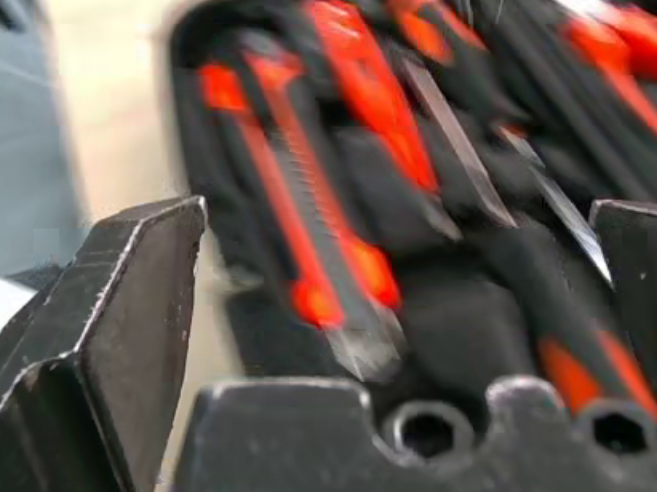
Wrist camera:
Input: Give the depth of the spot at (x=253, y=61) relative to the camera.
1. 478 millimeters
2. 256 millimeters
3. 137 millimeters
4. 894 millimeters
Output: 2.
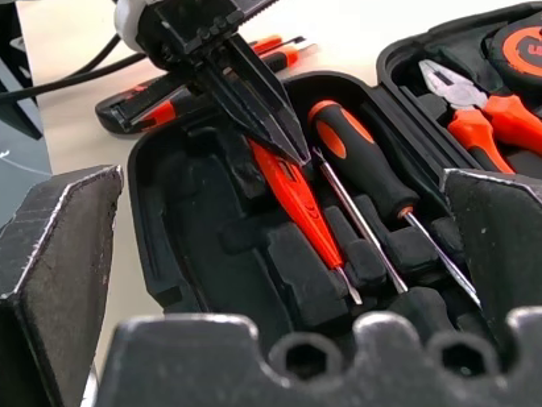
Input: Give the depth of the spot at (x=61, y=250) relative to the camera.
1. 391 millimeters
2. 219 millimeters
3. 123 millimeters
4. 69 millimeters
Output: 4.
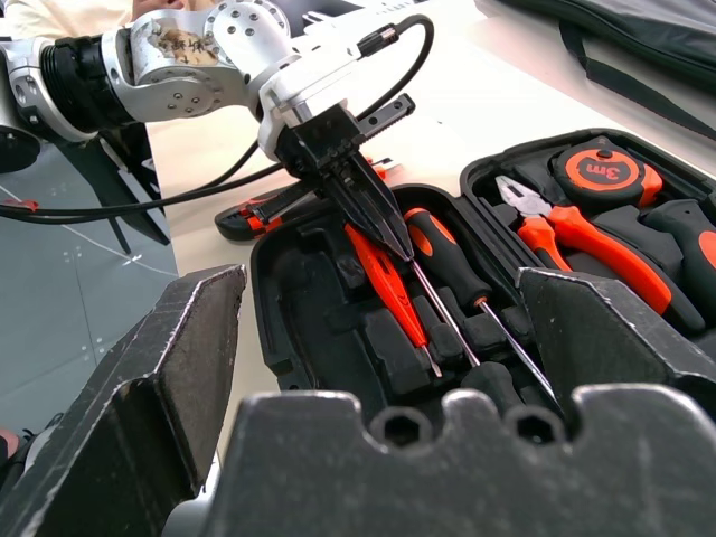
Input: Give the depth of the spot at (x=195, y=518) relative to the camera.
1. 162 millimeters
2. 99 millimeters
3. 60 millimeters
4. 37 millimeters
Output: 3.
